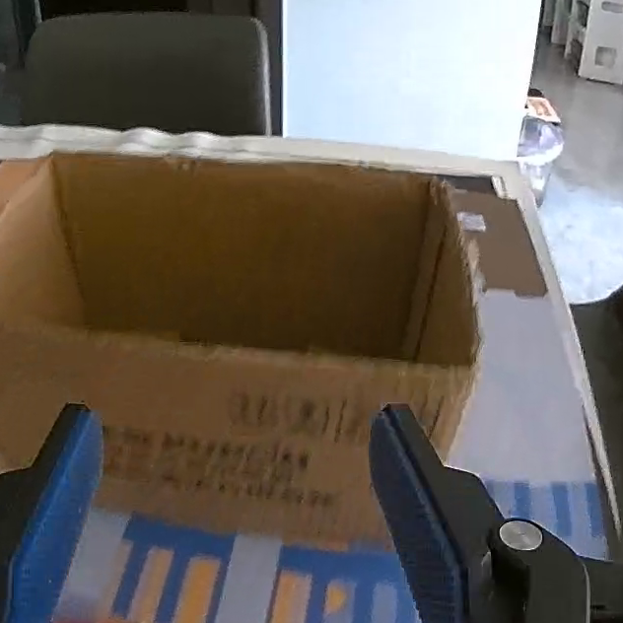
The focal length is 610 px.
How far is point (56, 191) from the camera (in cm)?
36.4
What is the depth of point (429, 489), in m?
0.087
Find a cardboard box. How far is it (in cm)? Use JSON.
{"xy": [235, 314], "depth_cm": 40.3}
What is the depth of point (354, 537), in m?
0.292
